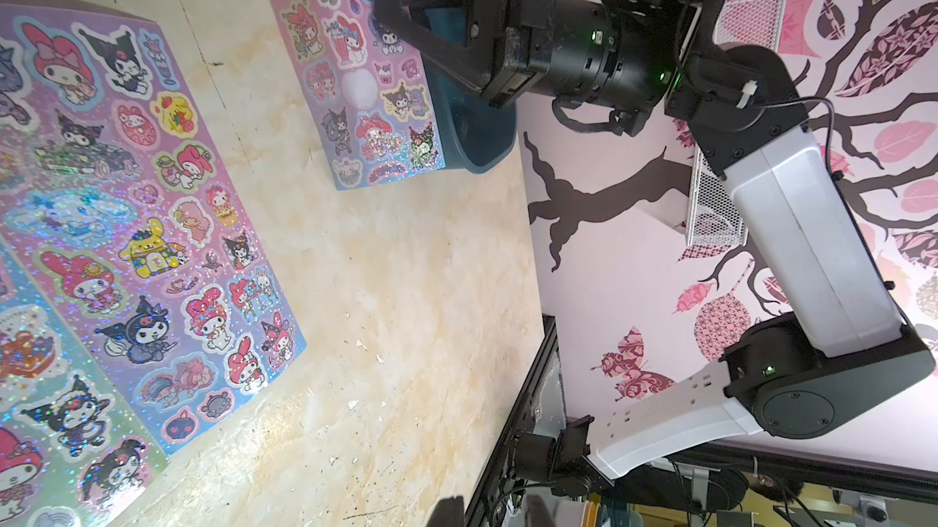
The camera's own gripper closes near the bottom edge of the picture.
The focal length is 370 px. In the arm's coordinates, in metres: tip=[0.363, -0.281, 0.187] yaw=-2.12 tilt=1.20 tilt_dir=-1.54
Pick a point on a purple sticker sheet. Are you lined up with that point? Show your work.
Purple sticker sheet: pixel (121, 318)
Spot straight below the gripper: (144, 440)
Offset right in the image ≈ -0.012 m
Offset up in the image ≈ 0.051 m
Image right, in the arm's axes = (cos(yaw), sin(yaw)) = (cos(-2.12), sin(-2.12)) = (-0.522, -0.853)
Image up, in the arm's axes = (-sin(yaw), cos(yaw)) = (0.853, -0.522)
Move = offset right × image right + offset up × image up = -0.012 × (-0.522, -0.853) + 0.051 × (0.853, -0.522) = (0.050, -0.016) m
Goal = tip + move = (0.363, -0.281) + (0.050, -0.016) = (0.413, -0.297) m
Distance to move = √(0.050² + (-0.016)²) = 0.052 m
Lined up (within 0.02 m)? 0.052 ≥ 0.02, so no
